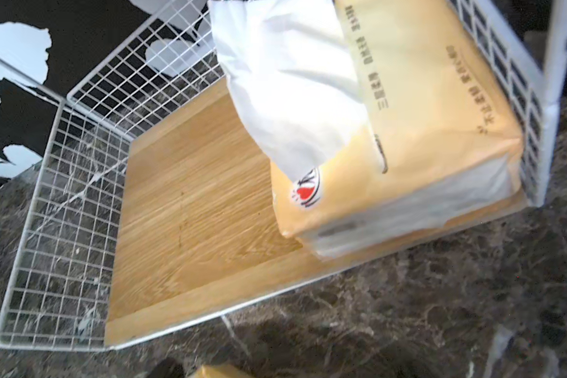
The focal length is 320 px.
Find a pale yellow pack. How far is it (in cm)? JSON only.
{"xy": [444, 132], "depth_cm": 11.1}
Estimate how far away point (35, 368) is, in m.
0.314
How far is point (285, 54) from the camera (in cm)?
15.7
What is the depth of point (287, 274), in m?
0.186
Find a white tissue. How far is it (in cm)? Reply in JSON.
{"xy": [281, 46], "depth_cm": 16.0}
